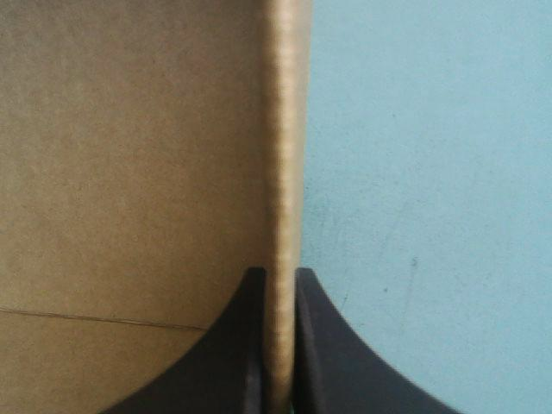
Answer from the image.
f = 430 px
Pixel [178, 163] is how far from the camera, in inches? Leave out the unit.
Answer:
6.3
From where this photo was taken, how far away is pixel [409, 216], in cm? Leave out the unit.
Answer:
40.3
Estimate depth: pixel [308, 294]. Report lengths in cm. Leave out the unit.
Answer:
10.1
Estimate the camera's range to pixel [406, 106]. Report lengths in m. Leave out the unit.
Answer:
0.428
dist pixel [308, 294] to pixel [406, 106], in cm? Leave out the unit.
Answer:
36.5
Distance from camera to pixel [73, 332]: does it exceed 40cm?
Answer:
No
